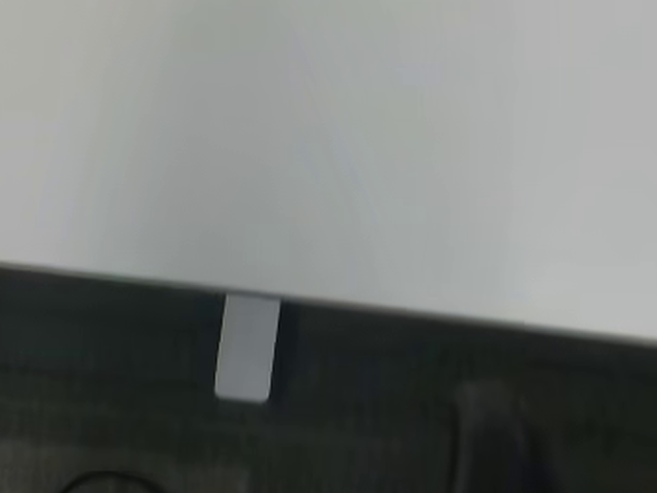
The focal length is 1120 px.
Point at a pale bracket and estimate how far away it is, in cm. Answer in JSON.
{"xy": [245, 344], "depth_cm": 137.6}
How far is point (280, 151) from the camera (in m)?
0.483
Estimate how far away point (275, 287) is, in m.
0.470
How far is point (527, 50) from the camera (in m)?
0.489
